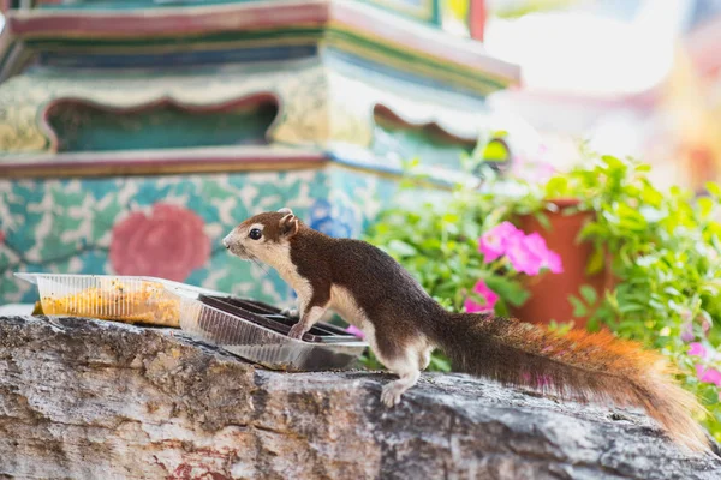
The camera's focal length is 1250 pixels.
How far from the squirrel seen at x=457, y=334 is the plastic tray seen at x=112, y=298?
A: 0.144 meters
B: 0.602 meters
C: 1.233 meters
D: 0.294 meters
D
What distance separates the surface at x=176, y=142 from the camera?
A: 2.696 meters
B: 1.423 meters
B
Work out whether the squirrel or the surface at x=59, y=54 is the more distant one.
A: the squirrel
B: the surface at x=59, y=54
B
